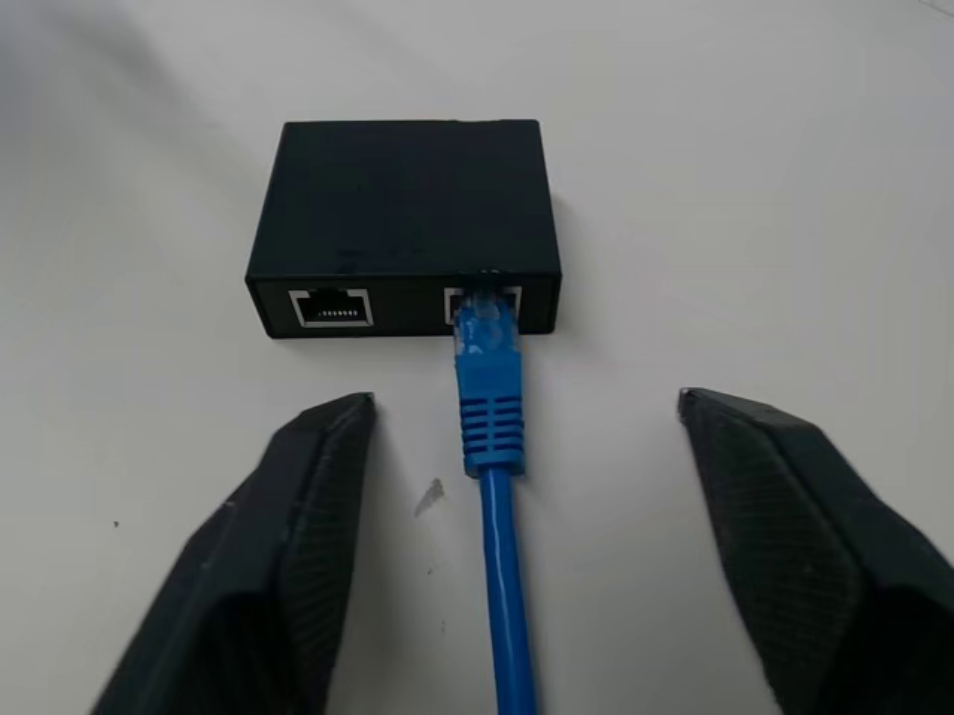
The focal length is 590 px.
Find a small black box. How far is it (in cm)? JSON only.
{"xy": [392, 216], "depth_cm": 11.3}
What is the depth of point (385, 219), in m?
0.112
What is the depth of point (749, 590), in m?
0.076
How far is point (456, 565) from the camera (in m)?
0.096
